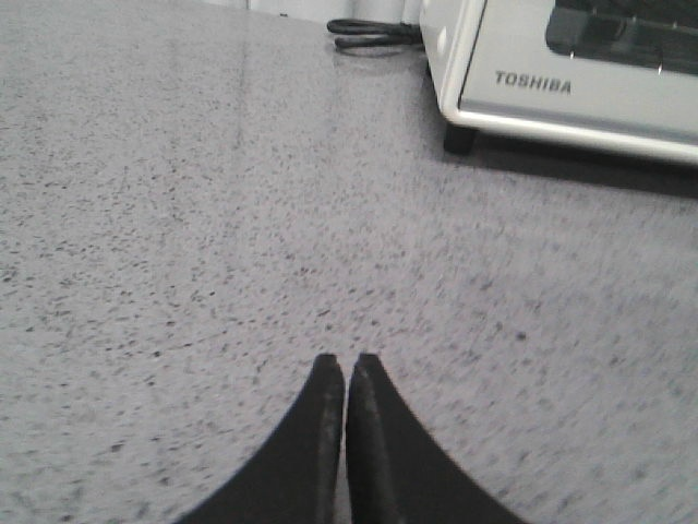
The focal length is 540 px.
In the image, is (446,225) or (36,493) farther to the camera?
(446,225)

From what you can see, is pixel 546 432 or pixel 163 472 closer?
pixel 163 472

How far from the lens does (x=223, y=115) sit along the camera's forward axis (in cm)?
34.2

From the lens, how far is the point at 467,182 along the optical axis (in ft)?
0.982

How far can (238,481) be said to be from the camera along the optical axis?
68 millimetres

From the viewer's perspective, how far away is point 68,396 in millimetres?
159

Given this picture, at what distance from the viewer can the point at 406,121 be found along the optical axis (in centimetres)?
36.7

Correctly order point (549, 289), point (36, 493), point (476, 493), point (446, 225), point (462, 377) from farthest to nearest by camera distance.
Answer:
point (446, 225) > point (549, 289) > point (462, 377) > point (36, 493) > point (476, 493)

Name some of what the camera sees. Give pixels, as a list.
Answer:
- black power cord (371, 33)

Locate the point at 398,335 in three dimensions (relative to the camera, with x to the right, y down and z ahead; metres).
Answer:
(0.018, 0.035, 0.196)

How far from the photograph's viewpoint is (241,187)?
0.885 ft

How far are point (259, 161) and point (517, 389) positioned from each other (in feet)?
0.595

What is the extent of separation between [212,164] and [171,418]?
0.159m

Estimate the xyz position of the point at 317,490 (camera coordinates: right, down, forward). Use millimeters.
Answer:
(-4, 30, 66)

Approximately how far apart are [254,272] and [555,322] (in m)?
0.120

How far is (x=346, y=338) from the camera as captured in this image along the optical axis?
192 mm

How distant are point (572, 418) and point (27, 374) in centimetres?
17.0

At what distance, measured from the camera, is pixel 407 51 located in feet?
1.683
